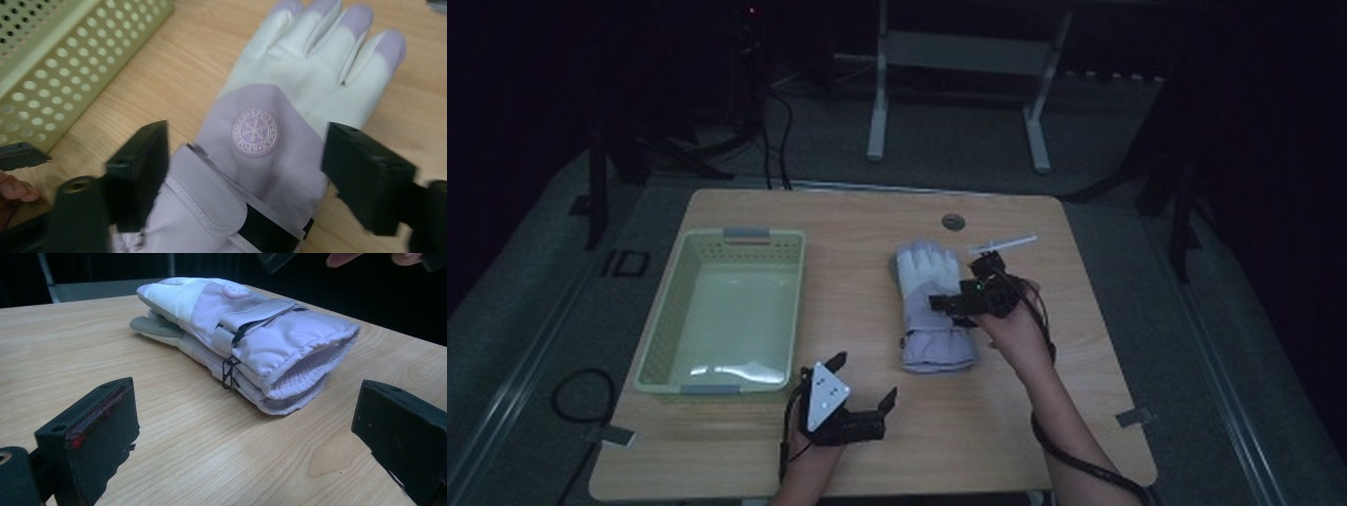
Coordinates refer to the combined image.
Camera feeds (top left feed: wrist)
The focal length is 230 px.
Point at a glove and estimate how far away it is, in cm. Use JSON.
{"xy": [264, 120], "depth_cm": 13.7}
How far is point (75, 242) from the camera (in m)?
0.05
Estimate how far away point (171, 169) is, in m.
0.15
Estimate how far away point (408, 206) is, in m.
0.07
